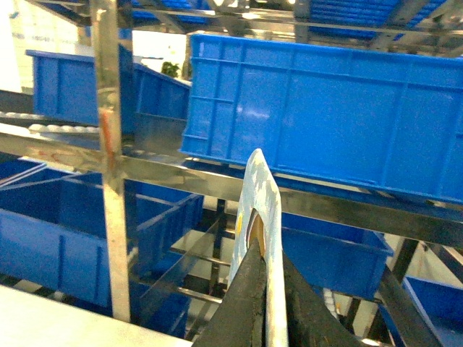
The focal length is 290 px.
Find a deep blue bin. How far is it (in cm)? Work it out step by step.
Location: (369, 119)
Endpoints: (321, 179), (334, 48)
Size in pixels = √((334 - 321)² + (179 - 48)²) = 132 px
Actual size ≈ 16.0 cm
Depth = focal length · actual size / size in pixels = 290 · 16.0 / 132 = 35.2 cm
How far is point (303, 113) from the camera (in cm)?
35.9
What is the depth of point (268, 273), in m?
0.08
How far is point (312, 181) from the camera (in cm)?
41.6
